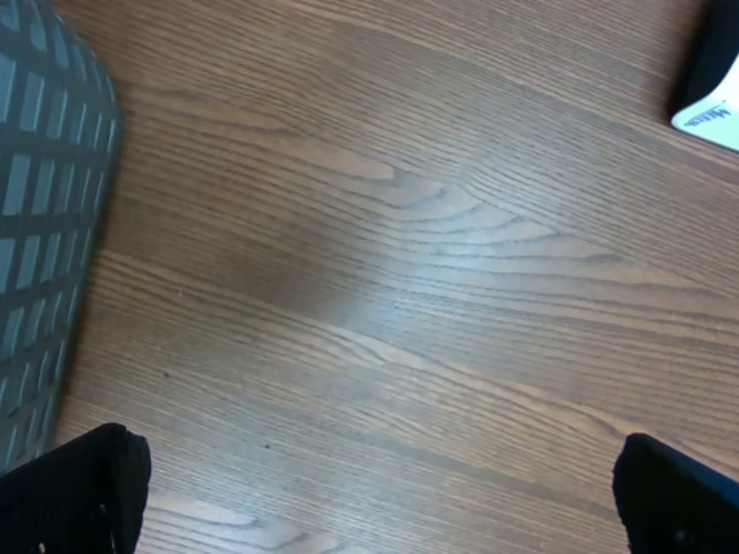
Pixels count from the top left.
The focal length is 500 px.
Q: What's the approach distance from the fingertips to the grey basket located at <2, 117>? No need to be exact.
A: 5 inches.
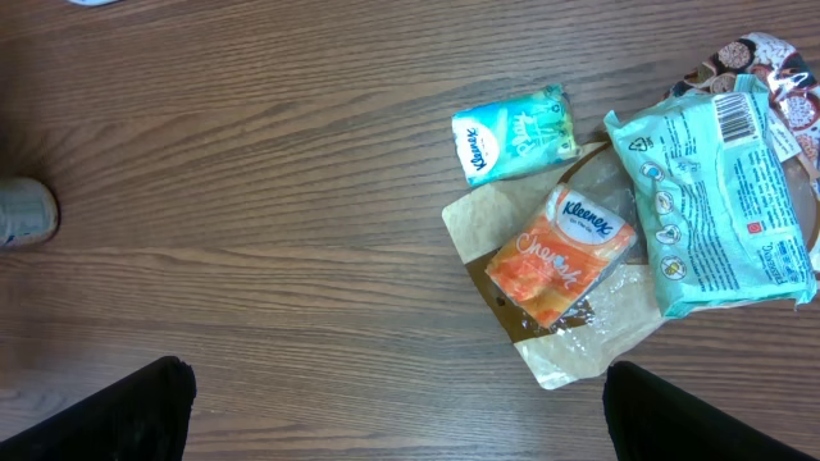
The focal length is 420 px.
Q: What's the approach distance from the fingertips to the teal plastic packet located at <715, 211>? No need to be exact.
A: 5 inches.
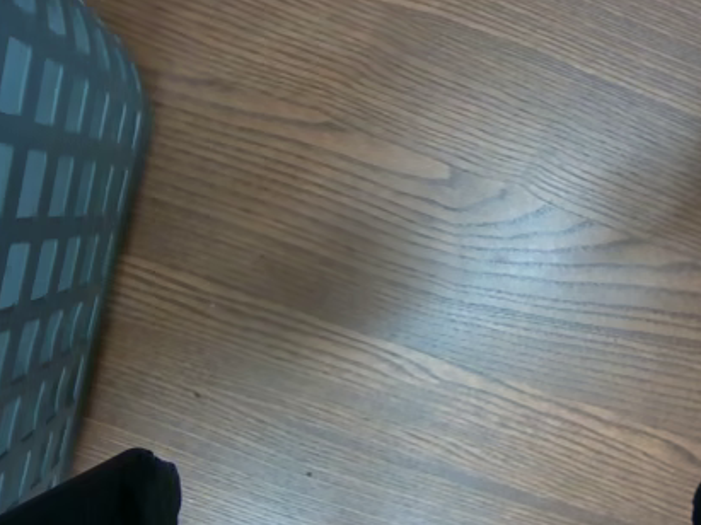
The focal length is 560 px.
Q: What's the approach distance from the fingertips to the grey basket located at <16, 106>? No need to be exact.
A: 5 inches.
